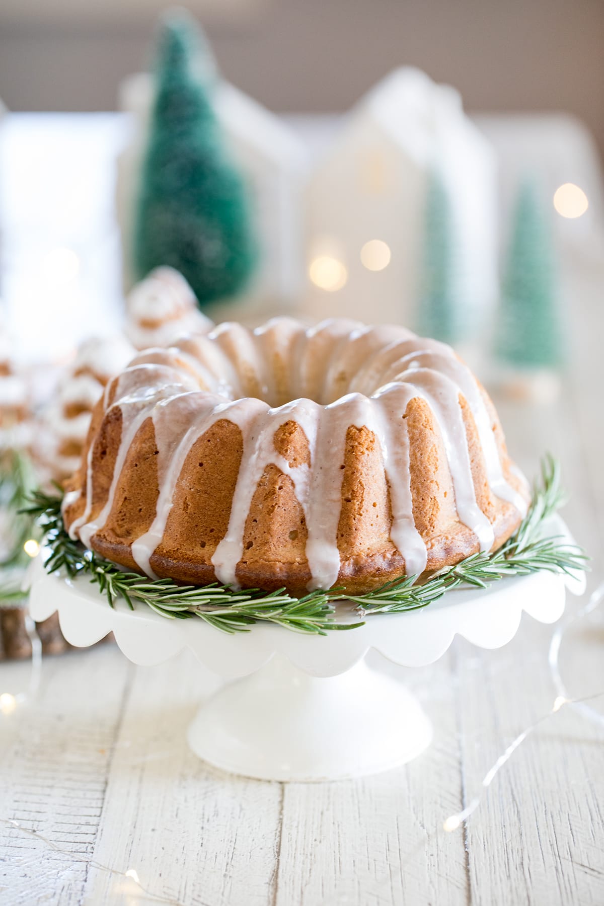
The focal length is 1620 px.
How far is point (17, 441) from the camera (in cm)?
111.9
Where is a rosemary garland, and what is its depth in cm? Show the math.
Pixel: (316, 605)
Edges: (49, 569), (583, 560)
Size in the image = sqrt((583 - 49)**2 + (569 - 560)**2) = 534 px
Physical size ~ 26.4 cm
Distance = focal length * physical size / size in the image = 1620 * 26.4 / 534 = 80.1 cm
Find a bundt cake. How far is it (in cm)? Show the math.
Pixel: (295, 459)
Edges: (81, 466), (505, 456)
Size in the image = sqrt((505 - 81)**2 + (466 - 456)**2) = 424 px
Physical size ~ 21.2 cm
Distance = focal length * physical size / size in the image = 1620 * 21.2 / 424 = 81.0 cm
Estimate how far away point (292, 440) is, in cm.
79.5
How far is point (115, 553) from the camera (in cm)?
82.1
